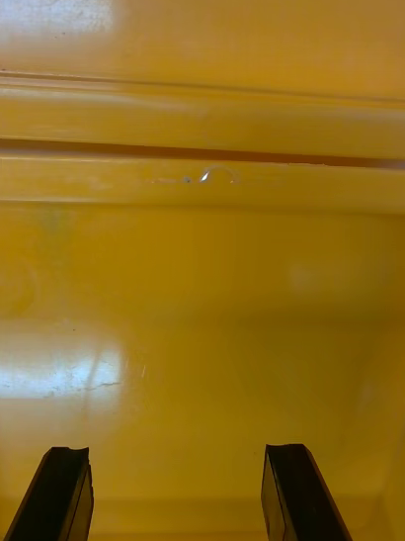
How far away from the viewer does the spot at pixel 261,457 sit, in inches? about 10.5 in
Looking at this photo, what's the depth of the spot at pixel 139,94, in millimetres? about 115 mm
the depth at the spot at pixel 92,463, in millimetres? about 252 mm
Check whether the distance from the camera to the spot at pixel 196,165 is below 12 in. yep
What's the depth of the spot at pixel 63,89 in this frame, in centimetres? about 11.2 cm
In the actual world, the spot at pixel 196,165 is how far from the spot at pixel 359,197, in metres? about 0.055 m
